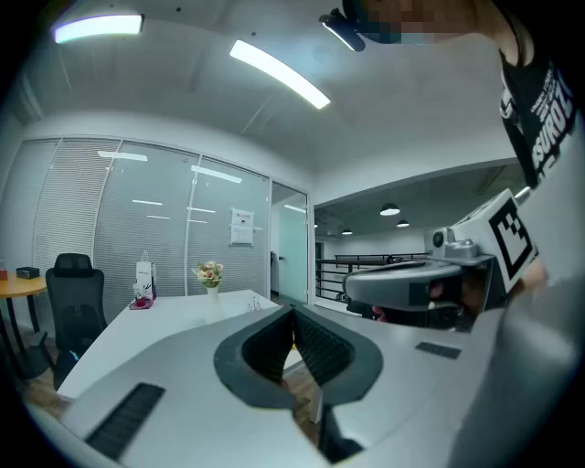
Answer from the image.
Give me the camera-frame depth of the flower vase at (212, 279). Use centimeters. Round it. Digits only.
57
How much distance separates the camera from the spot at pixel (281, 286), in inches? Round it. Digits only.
124
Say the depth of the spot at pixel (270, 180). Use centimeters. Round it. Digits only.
222
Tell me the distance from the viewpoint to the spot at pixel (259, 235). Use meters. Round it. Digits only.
2.01
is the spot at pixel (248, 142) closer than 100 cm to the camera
no
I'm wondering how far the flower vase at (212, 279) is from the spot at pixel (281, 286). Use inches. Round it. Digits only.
109
